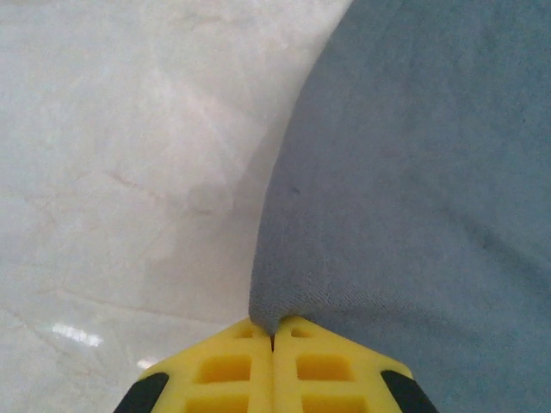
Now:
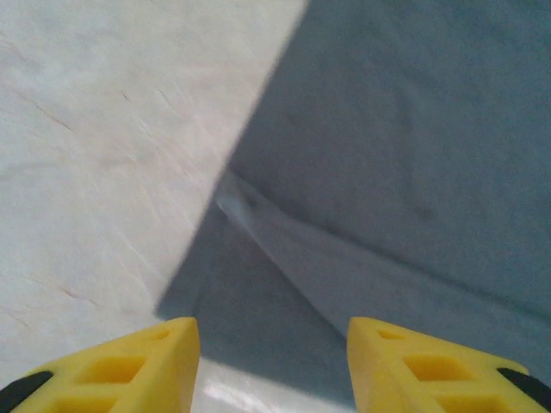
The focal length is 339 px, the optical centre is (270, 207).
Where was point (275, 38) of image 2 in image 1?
out of view
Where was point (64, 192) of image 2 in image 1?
[126, 42]
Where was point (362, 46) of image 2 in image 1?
out of view
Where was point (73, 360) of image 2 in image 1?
on the gripper
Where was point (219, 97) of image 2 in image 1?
out of view
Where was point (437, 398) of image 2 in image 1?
on the gripper
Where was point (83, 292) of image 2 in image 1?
[140, 180]
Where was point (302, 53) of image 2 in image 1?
out of view
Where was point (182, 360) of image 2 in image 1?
on the gripper
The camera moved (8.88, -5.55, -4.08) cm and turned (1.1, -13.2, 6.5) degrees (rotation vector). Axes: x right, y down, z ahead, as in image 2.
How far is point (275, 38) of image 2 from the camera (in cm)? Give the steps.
Same point in image 1: out of view, so can't triangulate
Estimated depth ~ 20.2 cm
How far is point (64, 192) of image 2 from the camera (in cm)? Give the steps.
Same point in image 1: (126, 42)
Lens distortion: small
With the camera's turn undone = (126, 42) rotated by (-1.1, 13.2, -6.5) degrees = (196, 73)
Disparity in x = 196 - 64 = 132 px
Pixels from centre = 196 - 270 = -74 px
Depth = (focal length * move right - pixels from centre * move ahead) / disparity = (339 * 8.88 - (-74) * (-4.08)) / 132 = (3010.32 - 301.92) / 132 = 2708.4 / 132 = 20.5 cm
